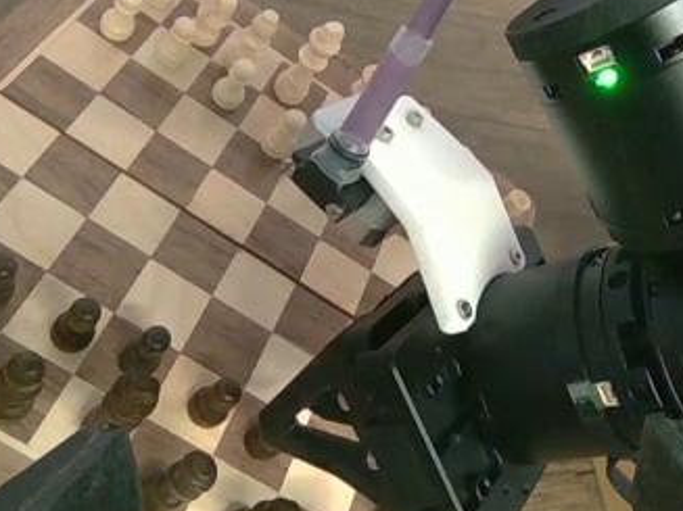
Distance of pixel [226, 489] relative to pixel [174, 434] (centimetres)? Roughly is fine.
Roughly 3 centimetres in a straight line.

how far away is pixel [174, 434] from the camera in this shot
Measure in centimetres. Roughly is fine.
It's roughly 33 centimetres from the lens.

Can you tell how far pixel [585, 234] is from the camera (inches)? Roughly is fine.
Its depth is about 21 inches.

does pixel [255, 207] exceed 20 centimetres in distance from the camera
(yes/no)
yes

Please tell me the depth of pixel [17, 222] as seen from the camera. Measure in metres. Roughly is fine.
It's about 0.33 metres away.

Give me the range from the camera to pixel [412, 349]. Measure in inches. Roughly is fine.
Approximately 9 inches.

